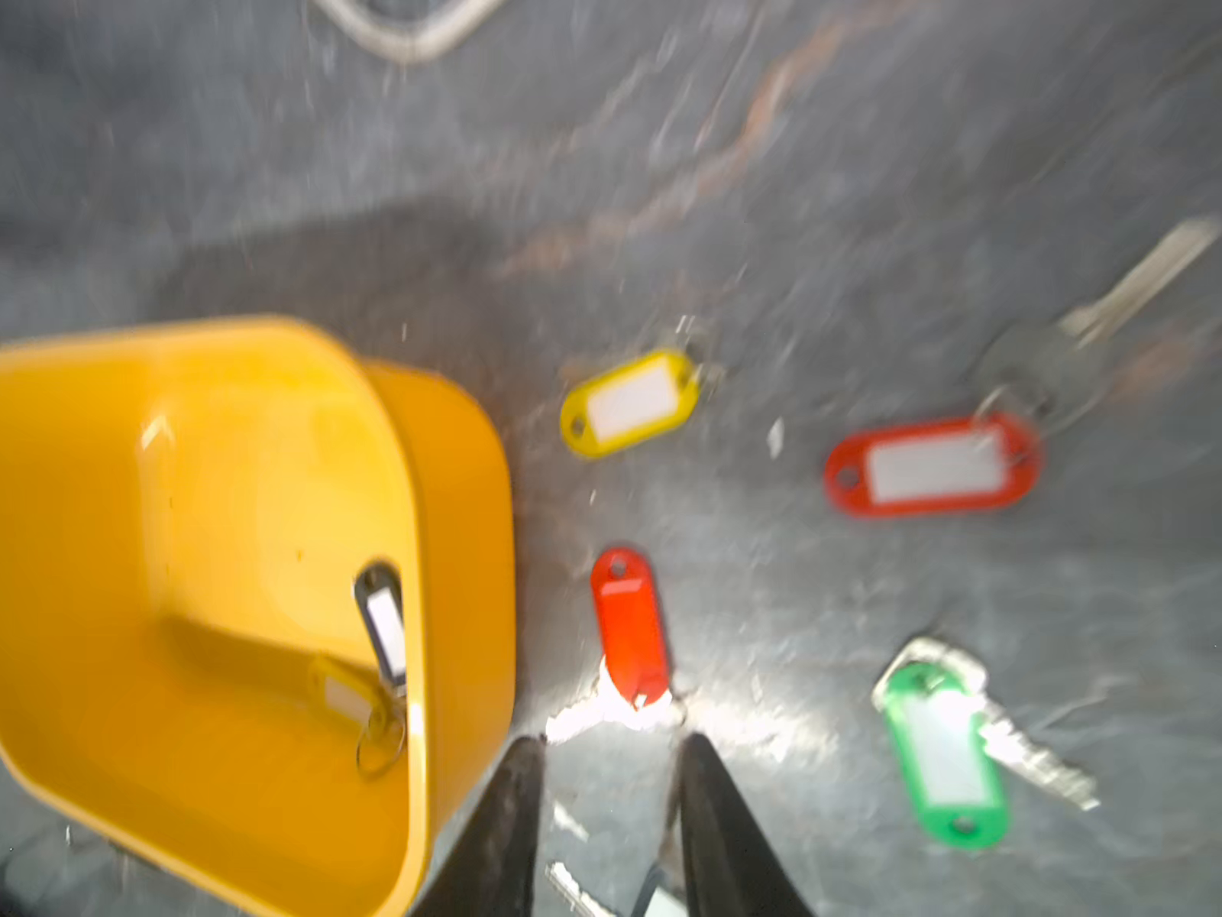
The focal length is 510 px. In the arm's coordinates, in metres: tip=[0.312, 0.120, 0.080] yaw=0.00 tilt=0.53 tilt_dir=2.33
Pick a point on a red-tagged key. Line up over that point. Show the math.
Red-tagged key: at (968, 463)
Going straight down, the gripper lands at: (702, 605)
Offset right in the image ~ 0.069 m
Offset up in the image ~ 0.045 m
Image right, in the arm's axes = (cos(yaw), sin(yaw)) = (cos(0.00), sin(0.00)) = (1.000, 0.000)
Image up, in the arm's axes = (-sin(yaw), cos(yaw)) = (0.000, 1.000)
Move = offset right * image right + offset up * image up = 0.069 * (1.000, 0.000) + 0.045 * (0.000, 1.000) = (0.069, 0.045) m
Target = tip + move = (0.312, 0.120) + (0.069, 0.045) = (0.381, 0.165) m
Distance to move = sqrt(0.069**2 + 0.045**2) = 0.082 m
Already lined up (within 0.02 m)? 0.082 >= 0.02, so no
